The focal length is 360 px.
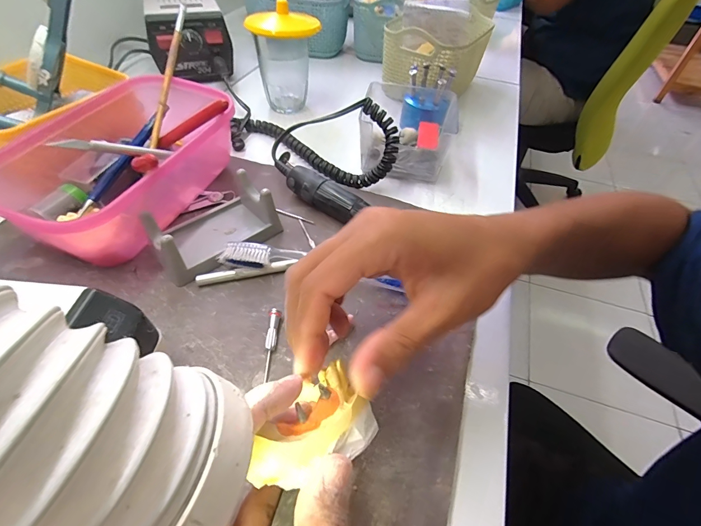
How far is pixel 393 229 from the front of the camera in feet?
0.539

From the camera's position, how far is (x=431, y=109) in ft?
1.405

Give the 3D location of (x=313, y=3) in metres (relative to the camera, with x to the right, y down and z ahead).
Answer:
(-0.055, -0.389, 0.536)

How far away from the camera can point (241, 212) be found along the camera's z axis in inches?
12.71

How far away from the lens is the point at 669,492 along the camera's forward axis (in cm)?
35.9

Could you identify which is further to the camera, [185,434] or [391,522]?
[391,522]

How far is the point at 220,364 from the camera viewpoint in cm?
23.4

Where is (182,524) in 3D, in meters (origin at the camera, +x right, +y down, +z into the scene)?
(-0.042, 0.065, 0.090)

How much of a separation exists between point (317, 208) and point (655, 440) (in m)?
1.179

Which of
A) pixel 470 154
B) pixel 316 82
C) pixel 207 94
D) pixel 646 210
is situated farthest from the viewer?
pixel 316 82

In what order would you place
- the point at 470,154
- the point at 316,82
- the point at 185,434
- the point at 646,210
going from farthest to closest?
the point at 316,82, the point at 470,154, the point at 646,210, the point at 185,434

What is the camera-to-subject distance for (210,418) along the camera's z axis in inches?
4.18

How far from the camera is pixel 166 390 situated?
10.0 cm

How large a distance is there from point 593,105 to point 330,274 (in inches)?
49.03

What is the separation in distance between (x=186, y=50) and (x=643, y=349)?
715mm

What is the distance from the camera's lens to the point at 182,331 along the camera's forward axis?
0.249 meters

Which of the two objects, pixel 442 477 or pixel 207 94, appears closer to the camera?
pixel 442 477

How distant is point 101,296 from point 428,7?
0.464m

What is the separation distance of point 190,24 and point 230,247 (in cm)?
36.1

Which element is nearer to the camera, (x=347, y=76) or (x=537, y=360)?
(x=347, y=76)

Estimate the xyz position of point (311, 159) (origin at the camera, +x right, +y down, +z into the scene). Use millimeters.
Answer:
(-43, -112, 389)

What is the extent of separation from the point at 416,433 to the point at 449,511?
1.57 inches

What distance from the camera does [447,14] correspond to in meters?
0.431
